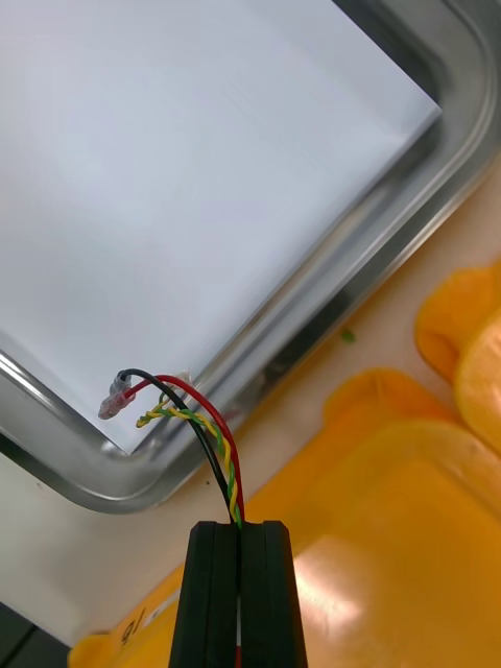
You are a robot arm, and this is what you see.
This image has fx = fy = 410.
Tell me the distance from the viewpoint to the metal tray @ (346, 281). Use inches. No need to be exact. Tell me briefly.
Maybe 6 inches.
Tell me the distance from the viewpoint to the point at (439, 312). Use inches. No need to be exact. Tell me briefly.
Maybe 7 inches.
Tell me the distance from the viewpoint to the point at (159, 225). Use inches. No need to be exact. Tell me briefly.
Maybe 7 inches.
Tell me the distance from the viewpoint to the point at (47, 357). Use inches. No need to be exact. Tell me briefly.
Maybe 8 inches.
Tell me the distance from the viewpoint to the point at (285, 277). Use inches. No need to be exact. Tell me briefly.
Maybe 7 inches.
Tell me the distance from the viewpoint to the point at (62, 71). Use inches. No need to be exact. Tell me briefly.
Maybe 7 inches.
